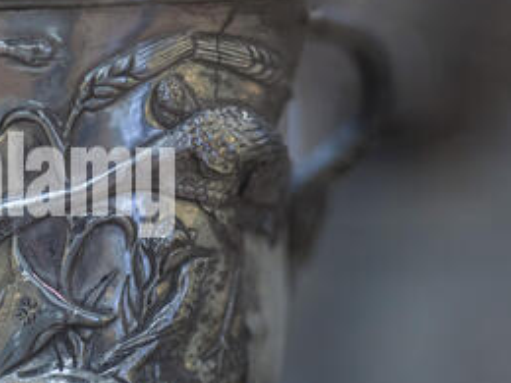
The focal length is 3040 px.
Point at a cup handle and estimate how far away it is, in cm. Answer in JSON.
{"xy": [344, 134], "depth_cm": 61.8}
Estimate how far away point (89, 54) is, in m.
0.559
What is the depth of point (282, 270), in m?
0.593
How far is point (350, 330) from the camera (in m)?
0.775
